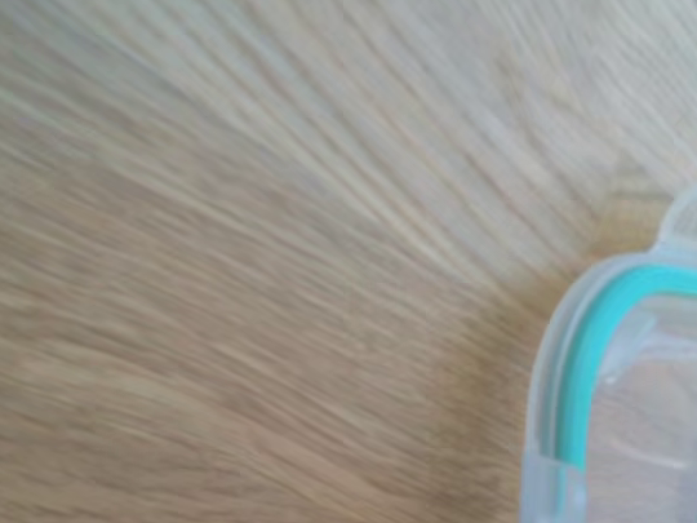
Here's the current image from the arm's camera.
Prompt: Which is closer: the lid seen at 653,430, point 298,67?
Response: Point 298,67

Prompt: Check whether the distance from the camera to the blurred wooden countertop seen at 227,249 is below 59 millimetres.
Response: Nope

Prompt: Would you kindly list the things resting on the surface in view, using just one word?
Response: Container

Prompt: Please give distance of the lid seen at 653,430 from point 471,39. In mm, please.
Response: 109 millimetres

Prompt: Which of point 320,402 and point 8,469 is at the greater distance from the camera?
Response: Point 320,402

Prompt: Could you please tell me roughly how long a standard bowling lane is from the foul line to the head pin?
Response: It is about 18 metres, or 60 feet, long.

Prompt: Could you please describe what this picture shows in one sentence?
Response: A clear plastic container with a turquoise seal sits at the lower right on a light wood-grain surface.

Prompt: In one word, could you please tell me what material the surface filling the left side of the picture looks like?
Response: Wood

